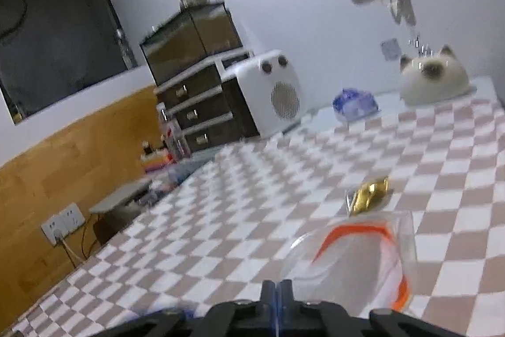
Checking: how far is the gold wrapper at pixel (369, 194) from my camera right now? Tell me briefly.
It's roughly 36.6 centimetres from the lens.
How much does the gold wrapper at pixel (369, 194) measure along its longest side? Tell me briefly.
Looks like 5.4 centimetres.
